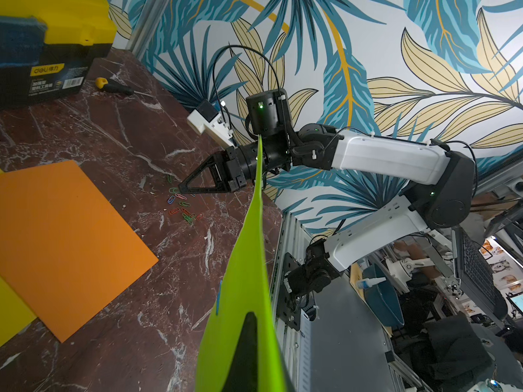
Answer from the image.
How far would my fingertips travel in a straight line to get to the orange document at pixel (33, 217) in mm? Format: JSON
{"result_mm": 348}

